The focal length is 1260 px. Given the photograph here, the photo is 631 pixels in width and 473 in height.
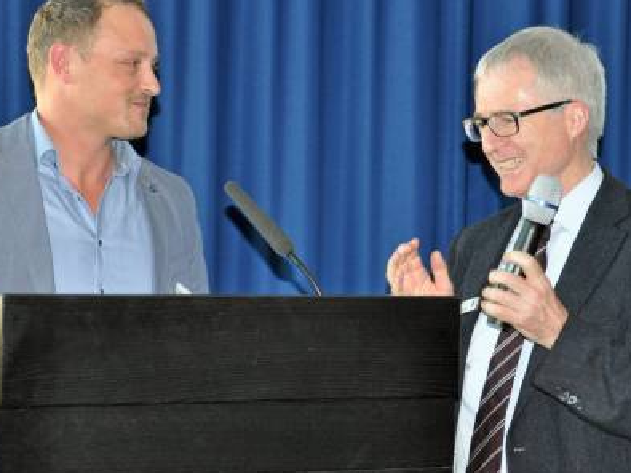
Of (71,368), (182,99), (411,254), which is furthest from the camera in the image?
(182,99)

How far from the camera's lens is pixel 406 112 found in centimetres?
421

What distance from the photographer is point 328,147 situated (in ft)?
13.7

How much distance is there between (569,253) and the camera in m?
2.92

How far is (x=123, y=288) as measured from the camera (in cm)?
293

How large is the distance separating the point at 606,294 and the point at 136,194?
1.14m

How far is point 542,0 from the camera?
14.4 feet

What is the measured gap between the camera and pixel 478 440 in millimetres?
2932

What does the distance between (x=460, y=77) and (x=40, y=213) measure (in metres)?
1.91

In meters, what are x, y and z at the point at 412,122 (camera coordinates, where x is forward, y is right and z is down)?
(4.22, 0.32, -0.38)

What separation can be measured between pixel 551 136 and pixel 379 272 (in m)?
1.27

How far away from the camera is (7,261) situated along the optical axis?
8.84 feet

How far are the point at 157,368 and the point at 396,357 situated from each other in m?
0.34

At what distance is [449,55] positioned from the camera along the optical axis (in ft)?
14.0

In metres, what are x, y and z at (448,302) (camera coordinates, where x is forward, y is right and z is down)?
(1.73, 0.18, 0.09)

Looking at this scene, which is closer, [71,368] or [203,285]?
[71,368]

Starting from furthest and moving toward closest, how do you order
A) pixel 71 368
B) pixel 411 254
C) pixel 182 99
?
1. pixel 182 99
2. pixel 411 254
3. pixel 71 368

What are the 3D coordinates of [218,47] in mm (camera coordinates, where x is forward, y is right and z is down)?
(4038, -314, -610)

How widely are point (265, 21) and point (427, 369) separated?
2528 mm

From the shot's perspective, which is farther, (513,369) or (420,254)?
(420,254)

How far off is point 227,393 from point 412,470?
0.96ft

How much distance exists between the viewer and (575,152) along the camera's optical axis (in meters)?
3.05

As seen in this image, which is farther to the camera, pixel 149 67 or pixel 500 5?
pixel 500 5
